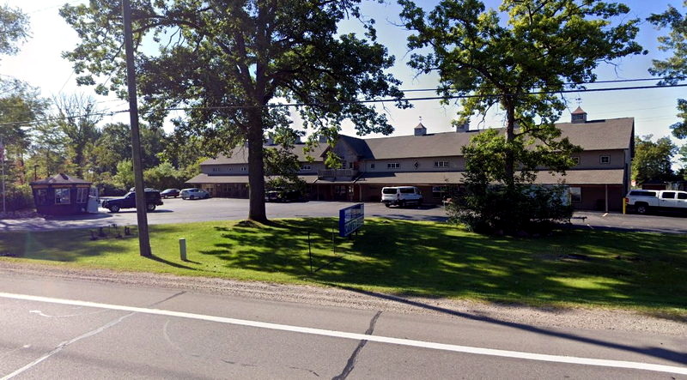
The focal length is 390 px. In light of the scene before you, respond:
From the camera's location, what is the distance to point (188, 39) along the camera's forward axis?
22453 millimetres

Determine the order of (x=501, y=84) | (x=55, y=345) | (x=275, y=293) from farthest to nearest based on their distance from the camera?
1. (x=501, y=84)
2. (x=275, y=293)
3. (x=55, y=345)

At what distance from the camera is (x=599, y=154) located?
1383 inches

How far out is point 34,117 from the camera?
1481 inches

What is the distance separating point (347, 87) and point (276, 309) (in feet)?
47.4

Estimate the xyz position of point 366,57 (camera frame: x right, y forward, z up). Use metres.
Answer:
(1.10, 18.61, 6.39)

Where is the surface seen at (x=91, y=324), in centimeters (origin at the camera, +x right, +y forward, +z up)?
(-367, 561, -196)

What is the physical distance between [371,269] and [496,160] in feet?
40.8

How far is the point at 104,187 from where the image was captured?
6175cm

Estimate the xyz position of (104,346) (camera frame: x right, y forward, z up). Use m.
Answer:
(-3.02, 4.86, -1.98)

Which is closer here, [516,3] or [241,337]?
[241,337]

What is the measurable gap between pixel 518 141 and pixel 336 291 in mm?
18676

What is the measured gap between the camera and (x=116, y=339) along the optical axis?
5094mm

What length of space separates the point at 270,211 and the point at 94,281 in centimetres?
2463

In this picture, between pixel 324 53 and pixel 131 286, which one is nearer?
pixel 131 286

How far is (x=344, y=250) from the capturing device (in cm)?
1634

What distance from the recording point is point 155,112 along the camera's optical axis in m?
20.1

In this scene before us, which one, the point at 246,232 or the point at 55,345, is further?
the point at 246,232

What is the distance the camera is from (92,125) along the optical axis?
67.0m

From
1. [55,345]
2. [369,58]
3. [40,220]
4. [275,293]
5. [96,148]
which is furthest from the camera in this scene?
[96,148]

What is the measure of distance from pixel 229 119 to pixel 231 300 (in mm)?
15421

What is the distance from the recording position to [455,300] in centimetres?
684

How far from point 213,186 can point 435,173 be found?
1271 inches
